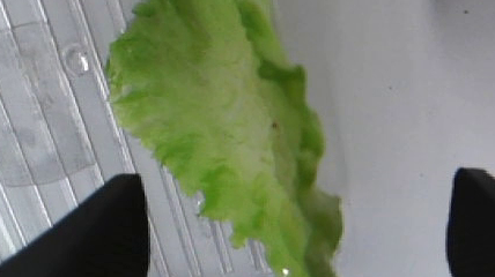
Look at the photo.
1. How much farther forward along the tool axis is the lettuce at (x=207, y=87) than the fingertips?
approximately 49 mm
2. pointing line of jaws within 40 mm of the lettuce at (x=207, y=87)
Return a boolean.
true
